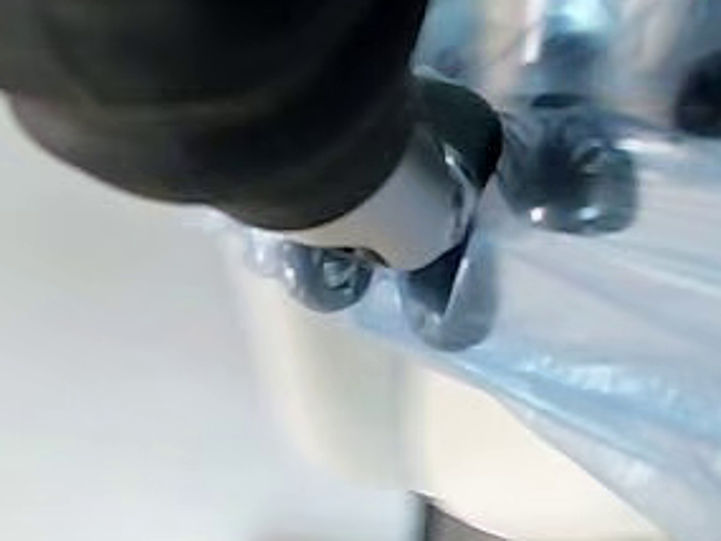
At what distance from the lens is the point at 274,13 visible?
0.204 ft

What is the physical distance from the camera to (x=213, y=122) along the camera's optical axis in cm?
7.1

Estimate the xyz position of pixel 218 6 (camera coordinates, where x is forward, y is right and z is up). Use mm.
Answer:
(59, -10, 20)

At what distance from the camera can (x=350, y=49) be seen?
2.87 inches

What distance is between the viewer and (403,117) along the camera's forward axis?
0.310 feet

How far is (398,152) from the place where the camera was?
0.101 m

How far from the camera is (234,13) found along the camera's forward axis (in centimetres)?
6.0

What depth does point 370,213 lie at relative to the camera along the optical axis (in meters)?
0.111

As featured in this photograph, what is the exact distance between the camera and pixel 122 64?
0.064 m

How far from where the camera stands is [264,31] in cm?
6.3
